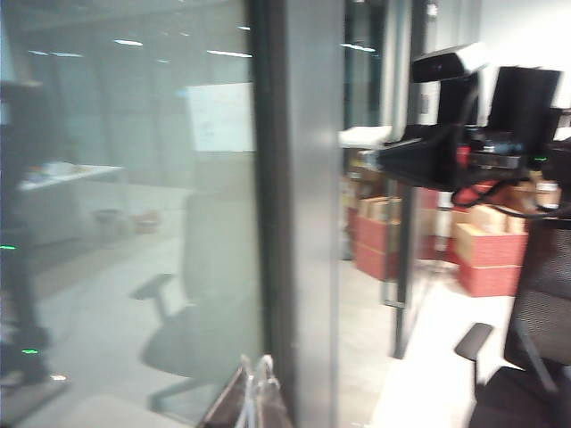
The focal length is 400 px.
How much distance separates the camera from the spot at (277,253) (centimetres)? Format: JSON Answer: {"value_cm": 83}
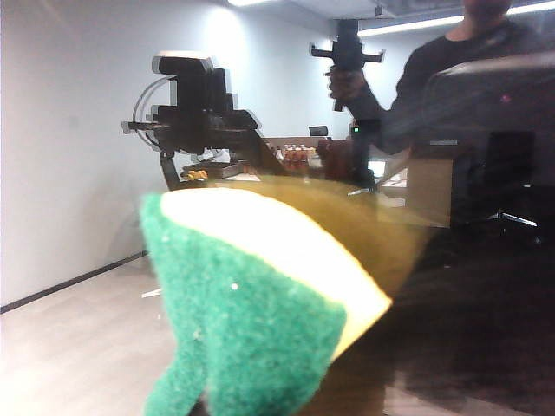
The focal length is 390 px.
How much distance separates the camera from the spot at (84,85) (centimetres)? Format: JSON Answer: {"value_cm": 319}
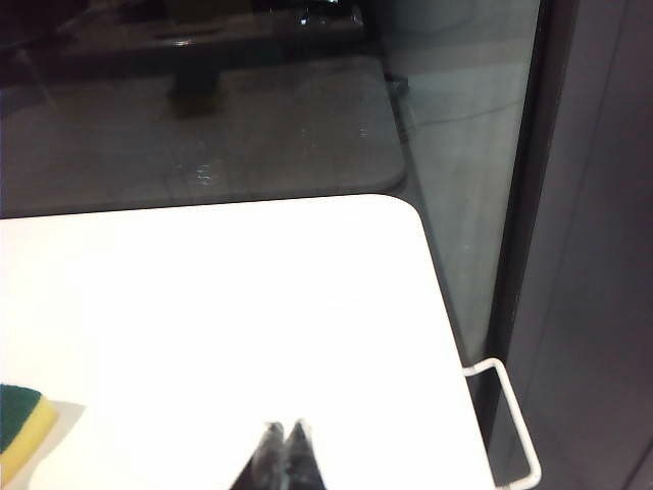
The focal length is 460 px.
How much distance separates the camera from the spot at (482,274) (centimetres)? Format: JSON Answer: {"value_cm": 56}
